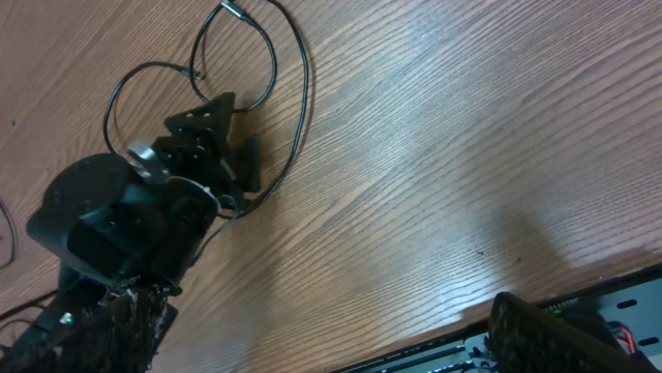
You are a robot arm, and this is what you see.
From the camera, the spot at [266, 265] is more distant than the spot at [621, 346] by 13.6 cm.
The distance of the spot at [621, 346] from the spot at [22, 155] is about 88.2 cm.
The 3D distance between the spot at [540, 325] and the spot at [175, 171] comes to 30.8 cm.
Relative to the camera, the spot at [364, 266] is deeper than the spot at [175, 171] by 10.4 cm.
